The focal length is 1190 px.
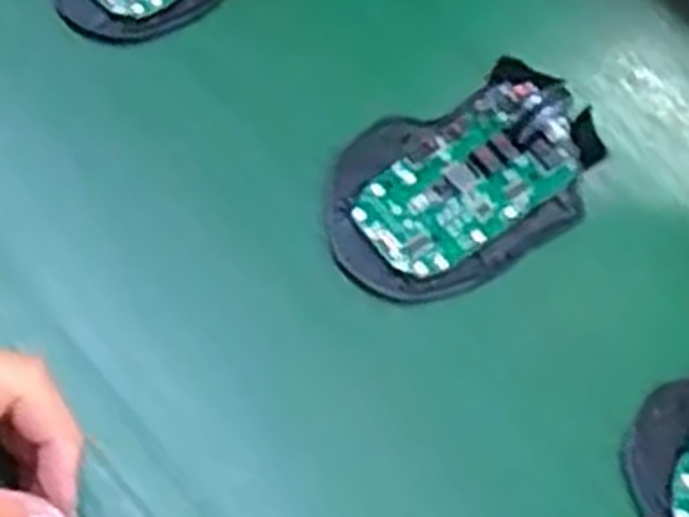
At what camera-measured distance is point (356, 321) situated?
0.446 metres

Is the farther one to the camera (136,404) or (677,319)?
(677,319)

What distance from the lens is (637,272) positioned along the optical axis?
47.5 centimetres

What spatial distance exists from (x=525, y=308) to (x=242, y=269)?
0.351ft

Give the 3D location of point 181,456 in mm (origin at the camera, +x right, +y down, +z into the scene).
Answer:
(-59, 72, 424)

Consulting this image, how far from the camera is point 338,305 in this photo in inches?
17.65

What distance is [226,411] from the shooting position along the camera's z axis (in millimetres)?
430

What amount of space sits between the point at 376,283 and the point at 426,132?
68mm

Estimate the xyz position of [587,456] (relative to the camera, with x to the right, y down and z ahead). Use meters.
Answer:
(0.085, 0.071, 0.438)

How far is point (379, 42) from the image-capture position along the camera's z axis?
49.3 cm

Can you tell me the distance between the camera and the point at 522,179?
47.6 cm

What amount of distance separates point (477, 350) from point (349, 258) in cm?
5.8

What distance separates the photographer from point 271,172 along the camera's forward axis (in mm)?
463

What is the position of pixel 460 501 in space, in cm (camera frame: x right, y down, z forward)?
(4.0, 8.6, 42.7)

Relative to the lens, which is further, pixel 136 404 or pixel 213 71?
pixel 213 71

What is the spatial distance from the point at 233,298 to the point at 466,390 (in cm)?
9.1

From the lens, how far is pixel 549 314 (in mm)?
460

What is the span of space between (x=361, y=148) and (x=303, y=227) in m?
0.041

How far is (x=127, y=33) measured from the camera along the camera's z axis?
46.9cm

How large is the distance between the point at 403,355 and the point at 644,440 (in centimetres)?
9.0

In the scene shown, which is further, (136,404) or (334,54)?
(334,54)
